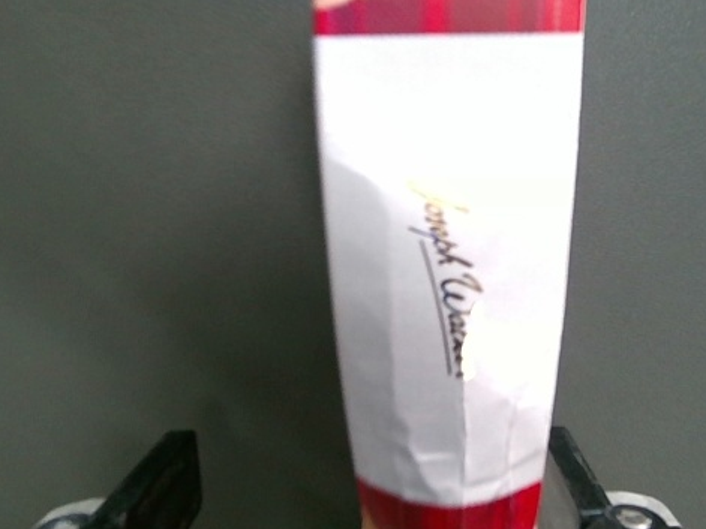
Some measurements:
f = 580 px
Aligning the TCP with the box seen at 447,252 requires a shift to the right.
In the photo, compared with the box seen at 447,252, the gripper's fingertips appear lower.
